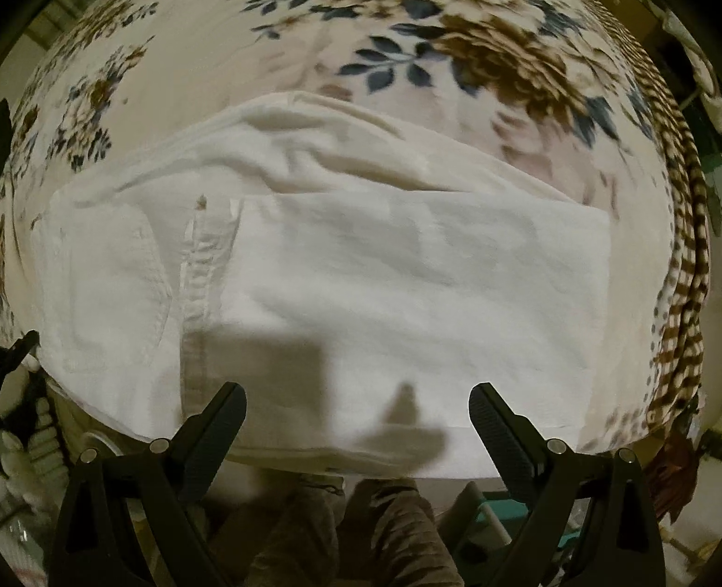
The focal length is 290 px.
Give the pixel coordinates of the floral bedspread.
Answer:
(210, 50)

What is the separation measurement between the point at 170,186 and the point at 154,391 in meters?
0.123

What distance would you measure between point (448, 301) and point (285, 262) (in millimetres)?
80

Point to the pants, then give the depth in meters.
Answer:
[405,287], 0.133 meters

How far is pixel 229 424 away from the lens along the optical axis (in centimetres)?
8.6

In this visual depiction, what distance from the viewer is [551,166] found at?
128 mm

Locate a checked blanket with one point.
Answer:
(685,278)

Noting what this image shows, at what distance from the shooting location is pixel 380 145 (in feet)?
0.415

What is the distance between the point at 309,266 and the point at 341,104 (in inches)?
3.43

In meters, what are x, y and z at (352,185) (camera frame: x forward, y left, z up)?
(0.130, 0.004, 0.051)

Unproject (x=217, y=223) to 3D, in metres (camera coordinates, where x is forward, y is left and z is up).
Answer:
(0.131, 0.073, 0.036)

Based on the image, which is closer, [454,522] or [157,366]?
[157,366]

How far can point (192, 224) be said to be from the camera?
131 millimetres

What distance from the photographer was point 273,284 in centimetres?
13.2

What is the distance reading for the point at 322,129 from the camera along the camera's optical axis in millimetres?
124

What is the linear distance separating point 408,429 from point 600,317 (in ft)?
0.457

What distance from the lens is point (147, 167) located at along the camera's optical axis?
0.126m

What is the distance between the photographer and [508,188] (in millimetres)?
129

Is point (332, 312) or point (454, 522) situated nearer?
point (332, 312)
